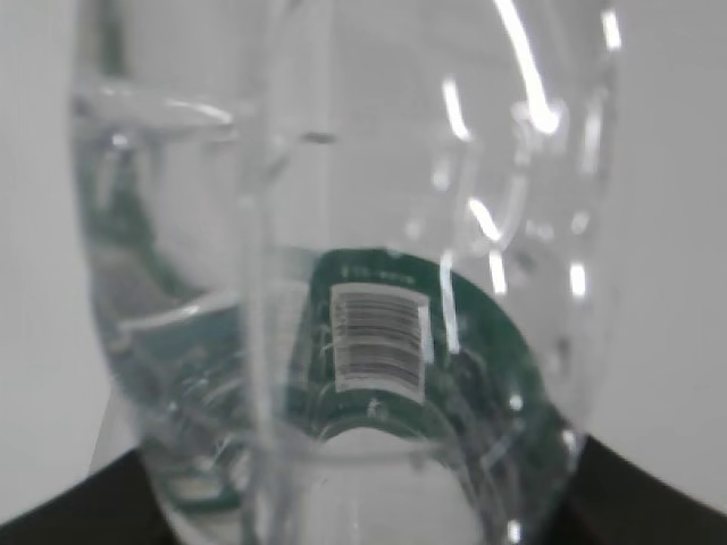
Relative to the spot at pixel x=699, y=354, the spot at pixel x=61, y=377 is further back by 2 inches.
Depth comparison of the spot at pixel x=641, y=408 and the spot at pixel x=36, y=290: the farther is the spot at pixel x=36, y=290.
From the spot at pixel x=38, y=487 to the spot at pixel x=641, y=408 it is 14 inches.
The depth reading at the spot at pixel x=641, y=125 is 12 inches.
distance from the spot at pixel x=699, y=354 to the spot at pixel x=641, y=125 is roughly 5 inches
